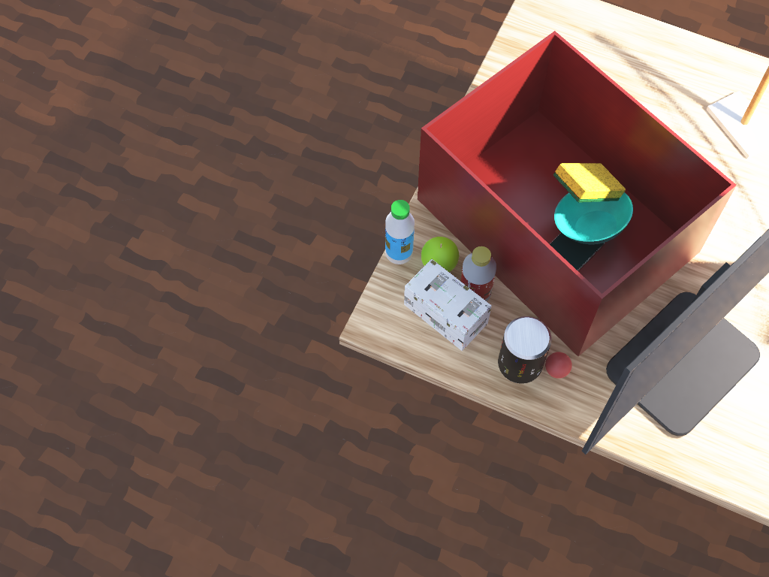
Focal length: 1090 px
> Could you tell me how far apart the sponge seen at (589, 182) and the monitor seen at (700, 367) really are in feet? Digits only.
1.2
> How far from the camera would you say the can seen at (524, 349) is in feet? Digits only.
5.6
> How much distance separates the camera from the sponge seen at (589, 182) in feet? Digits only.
6.0
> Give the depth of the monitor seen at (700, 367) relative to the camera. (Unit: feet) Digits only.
5.9
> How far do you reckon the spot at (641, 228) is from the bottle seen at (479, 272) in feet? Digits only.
1.1
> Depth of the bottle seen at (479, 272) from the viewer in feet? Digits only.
5.8
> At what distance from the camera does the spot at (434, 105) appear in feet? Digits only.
10.2
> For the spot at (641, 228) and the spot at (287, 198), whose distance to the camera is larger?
spot at (287, 198)
